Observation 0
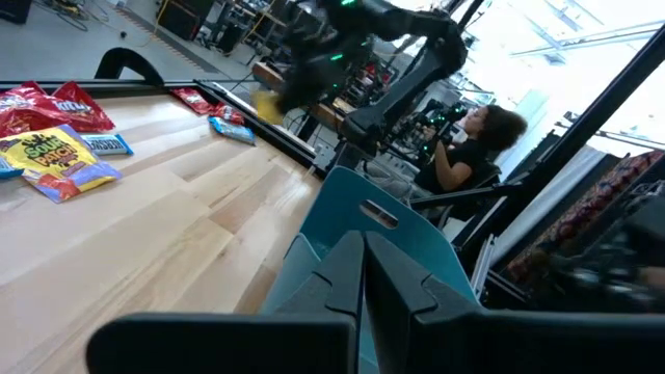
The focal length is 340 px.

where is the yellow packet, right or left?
left
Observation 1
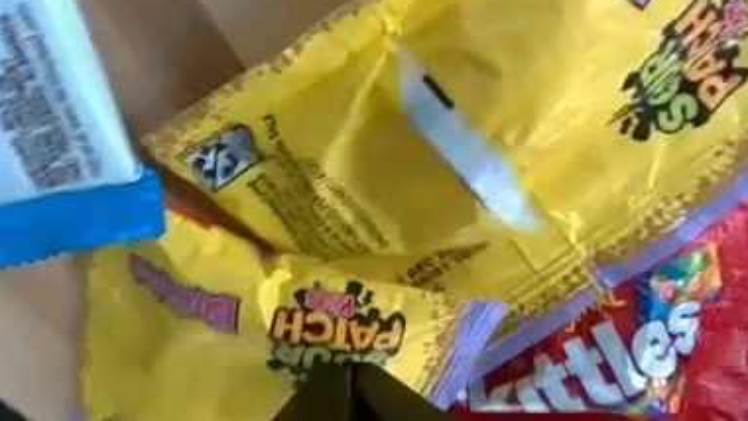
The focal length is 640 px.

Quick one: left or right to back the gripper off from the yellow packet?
left
